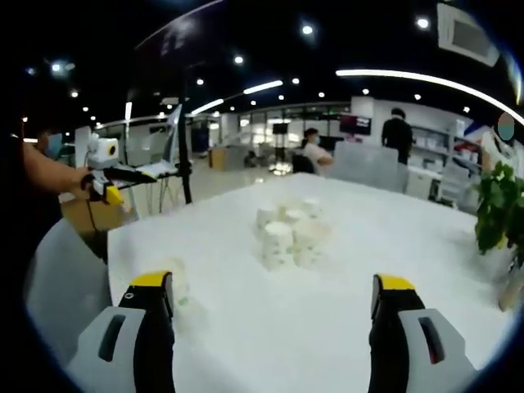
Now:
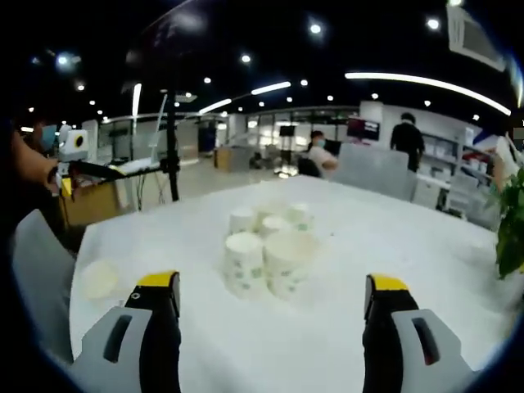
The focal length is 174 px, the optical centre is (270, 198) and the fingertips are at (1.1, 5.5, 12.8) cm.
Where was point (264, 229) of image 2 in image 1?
[288, 219]
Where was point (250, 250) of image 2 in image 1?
[285, 233]
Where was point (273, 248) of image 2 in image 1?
[300, 231]
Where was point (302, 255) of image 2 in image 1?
[319, 236]
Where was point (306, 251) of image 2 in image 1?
[321, 234]
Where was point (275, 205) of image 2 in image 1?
[292, 201]
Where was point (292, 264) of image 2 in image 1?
[314, 241]
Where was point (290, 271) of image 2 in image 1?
[312, 246]
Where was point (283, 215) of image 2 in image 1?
[300, 208]
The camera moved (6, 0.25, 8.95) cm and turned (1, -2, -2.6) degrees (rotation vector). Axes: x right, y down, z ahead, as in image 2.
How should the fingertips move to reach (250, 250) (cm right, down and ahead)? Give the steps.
Match in image 1: (285, 233)
Lens distortion: small
Corrected for the turn = (285, 233) rotated by (-1, 2, 2.6) degrees = (290, 237)
Parallax in x = 290 - 250 = 40 px
Pixels from centre = 290 - 270 = 20 px
Depth = (focal length · move right - pixels from centre · move ahead) / parallax = (174 · 6 - 20 · 8.95) / 40 = (1044 - 179) / 40 = 865 / 40 = 21.6 cm
Right of the camera ≈ -2.6 cm
Down from the camera ≈ 6.7 cm
Offset = (right, down, depth) - fingertips = (-2.6, 6.7, 21.6) - (1.1, 5.5, 12.8) = (-3.7, 1.2, 8.8) cm
Between the fingers? no
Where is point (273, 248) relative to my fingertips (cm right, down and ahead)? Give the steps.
Match in image 1: (300, 231)
Lens distortion: small
Corrected for the turn = (300, 231) rotated by (-1, 2, 2.6) degrees = (305, 236)
Parallax in x = 305 - 273 = 32 px
Pixels from centre = 305 - 270 = 35 px
Depth = (focal length · move right - pixels from centre · move ahead) / parallax = (174 · 6 - 35 · 8.95) / 32 = (1044 - 313.25) / 32 = 730.75 / 32 = 22.8 cm
Right of the camera ≈ 0.5 cm
Down from the camera ≈ 6.7 cm
Offset = (right, down, depth) - fingertips = (0.5, 6.7, 22.8) - (1.1, 5.5, 12.8) = (-0.6, 1.2, 10.0) cm
Between the fingers? no
